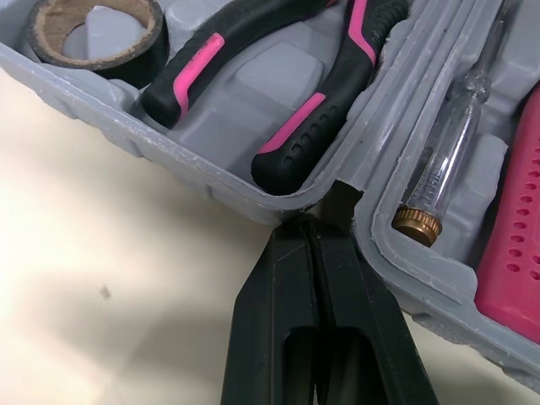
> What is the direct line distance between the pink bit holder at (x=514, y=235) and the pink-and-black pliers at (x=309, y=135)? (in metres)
0.062 m
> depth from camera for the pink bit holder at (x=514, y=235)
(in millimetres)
88 mm
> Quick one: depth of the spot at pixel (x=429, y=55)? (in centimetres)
10.8 cm
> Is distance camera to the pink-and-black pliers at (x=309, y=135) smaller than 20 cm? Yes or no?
yes
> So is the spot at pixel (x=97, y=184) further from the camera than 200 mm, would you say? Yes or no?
no
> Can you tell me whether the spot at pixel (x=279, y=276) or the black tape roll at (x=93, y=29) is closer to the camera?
the spot at pixel (x=279, y=276)
